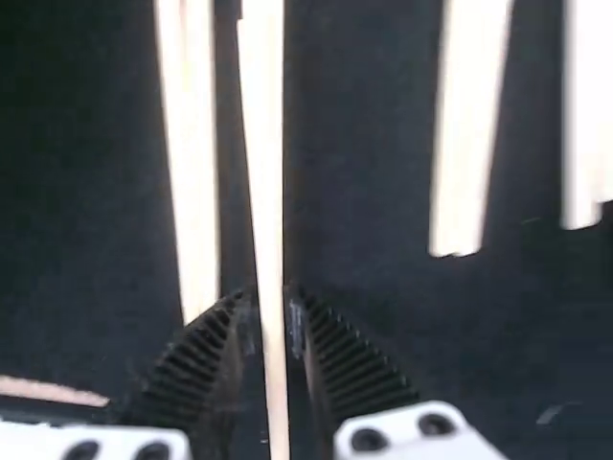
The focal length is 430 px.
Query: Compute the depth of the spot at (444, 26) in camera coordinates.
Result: 10.9 cm, roughly.
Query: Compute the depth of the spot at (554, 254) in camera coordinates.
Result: 13.6 cm, roughly.
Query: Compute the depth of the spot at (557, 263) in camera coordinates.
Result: 13.7 cm, roughly.
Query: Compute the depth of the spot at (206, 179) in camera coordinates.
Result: 12.1 cm, roughly.
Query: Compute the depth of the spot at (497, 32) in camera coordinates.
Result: 11.1 cm, roughly.
